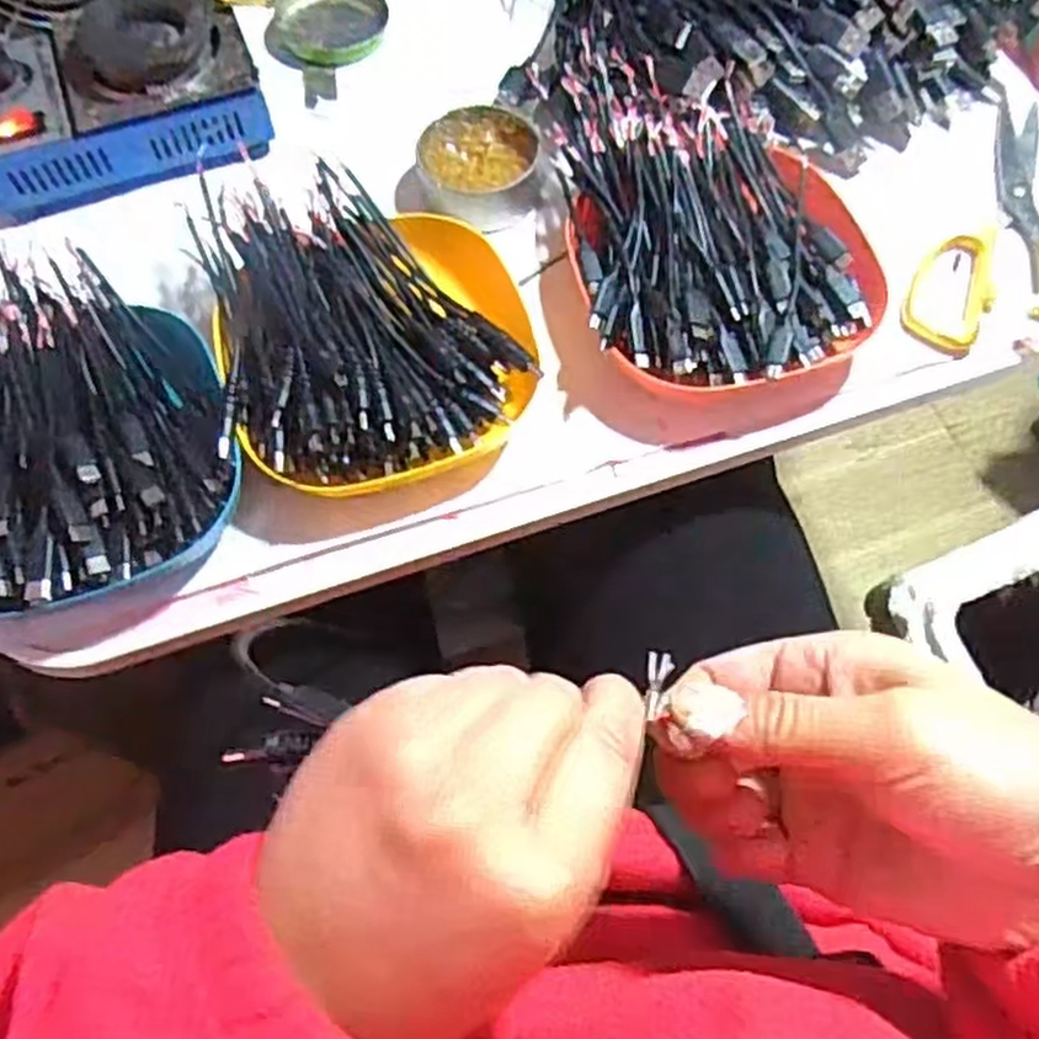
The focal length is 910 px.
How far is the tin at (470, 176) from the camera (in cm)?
48.3
